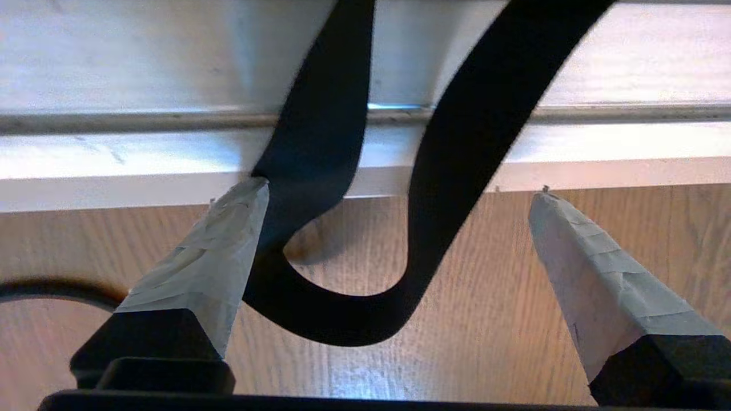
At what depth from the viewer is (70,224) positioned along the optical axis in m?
0.19

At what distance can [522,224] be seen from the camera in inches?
9.42

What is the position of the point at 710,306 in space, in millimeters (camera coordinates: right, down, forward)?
(279, 77, 299)

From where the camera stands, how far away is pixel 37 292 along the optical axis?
19.8 cm

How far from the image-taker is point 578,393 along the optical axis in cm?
31.0

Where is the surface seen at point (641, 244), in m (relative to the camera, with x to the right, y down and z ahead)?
(0.197, 0.024, 0.263)

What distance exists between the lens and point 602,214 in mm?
245

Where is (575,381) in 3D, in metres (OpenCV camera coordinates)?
(0.174, 0.141, 0.304)

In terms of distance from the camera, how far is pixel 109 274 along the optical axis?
203 millimetres

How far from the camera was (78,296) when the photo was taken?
0.660 ft

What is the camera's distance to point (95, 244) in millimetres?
196

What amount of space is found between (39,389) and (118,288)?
0.09 m

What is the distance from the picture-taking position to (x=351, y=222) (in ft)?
0.70
